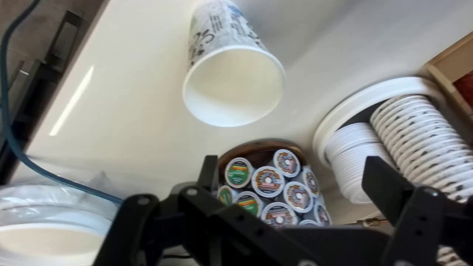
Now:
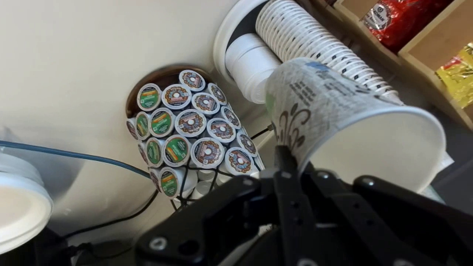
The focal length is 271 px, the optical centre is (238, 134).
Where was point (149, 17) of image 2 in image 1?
[260, 98]
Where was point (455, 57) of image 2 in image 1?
out of view
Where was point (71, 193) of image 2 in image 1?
hidden
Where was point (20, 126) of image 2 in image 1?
[113, 172]
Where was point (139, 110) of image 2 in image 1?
[226, 183]
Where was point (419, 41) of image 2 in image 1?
out of view
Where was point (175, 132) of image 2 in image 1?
hidden
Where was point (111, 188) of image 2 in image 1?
hidden
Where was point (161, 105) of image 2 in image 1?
[249, 186]
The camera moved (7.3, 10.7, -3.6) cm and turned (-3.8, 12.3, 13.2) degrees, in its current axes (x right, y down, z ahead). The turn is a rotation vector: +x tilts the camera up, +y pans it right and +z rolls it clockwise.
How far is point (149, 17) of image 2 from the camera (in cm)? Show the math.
Match in image 1: (260, 98)
Lens distortion: small
Without the rotation = (260, 98) rotated by (3.8, -12.3, -13.2) degrees = (191, 82)
Disparity in y = 82 − 17 = 65 px
Pixels from centre = 82 − 134 = -52 px
Depth = (focal length × move down − pixels from centre × move ahead) / disparity = (271 × 10.7 − (-52) × (-3.6)) / 65 = (2899.7 − 187.2) / 65 = 2712.5 / 65 = 41.7 cm
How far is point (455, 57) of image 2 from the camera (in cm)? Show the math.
Match in image 1: out of view, so can't triangulate
Depth by eye ≈ 32.9 cm
